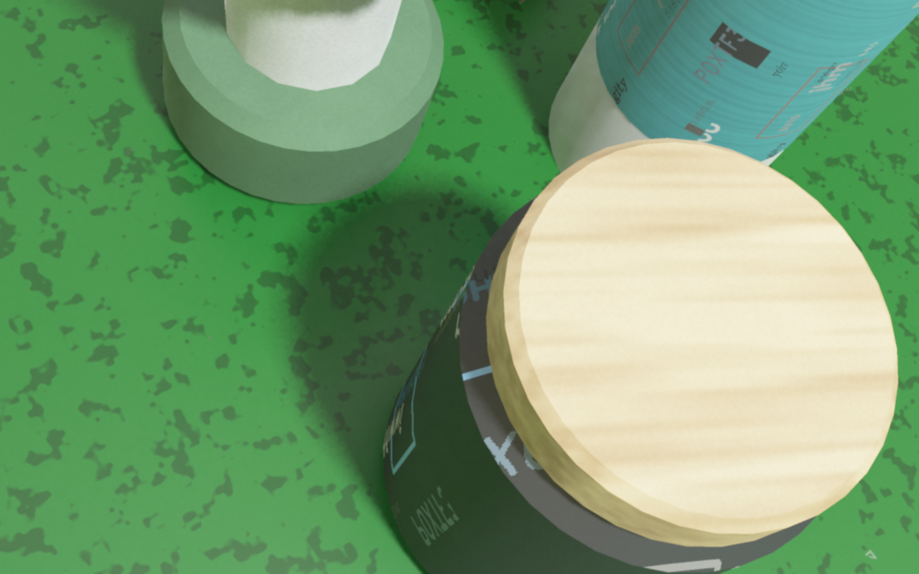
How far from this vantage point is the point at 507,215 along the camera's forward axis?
0.989 feet

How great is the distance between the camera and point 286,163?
0.869ft

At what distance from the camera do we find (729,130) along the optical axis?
26.0 centimetres

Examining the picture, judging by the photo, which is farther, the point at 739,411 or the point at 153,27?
the point at 153,27

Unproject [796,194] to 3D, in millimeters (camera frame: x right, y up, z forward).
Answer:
(60, 17, 195)

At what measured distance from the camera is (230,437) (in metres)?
0.260

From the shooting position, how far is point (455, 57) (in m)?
0.319

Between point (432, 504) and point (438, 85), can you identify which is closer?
point (432, 504)

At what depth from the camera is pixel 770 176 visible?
0.641ft

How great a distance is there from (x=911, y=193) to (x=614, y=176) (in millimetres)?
188

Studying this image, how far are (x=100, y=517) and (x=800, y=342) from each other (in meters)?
0.157

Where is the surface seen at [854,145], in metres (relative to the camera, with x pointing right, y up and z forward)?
(0.122, 0.044, 0.340)

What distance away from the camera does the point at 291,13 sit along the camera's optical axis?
23.6 cm

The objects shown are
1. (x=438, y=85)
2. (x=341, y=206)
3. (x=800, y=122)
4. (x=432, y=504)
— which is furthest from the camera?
(x=438, y=85)

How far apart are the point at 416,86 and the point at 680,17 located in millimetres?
66

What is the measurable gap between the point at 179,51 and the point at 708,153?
0.433ft

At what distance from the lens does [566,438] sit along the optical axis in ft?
0.550

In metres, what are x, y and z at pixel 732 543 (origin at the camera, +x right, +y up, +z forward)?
(0.044, -0.042, 0.178)

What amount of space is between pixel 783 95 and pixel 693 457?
0.357 feet

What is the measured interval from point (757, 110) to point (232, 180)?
0.130 meters

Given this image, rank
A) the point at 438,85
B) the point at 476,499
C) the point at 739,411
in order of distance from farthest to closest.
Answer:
the point at 438,85
the point at 476,499
the point at 739,411

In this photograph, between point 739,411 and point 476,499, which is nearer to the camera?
point 739,411

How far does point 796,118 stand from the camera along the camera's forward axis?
25.8 centimetres
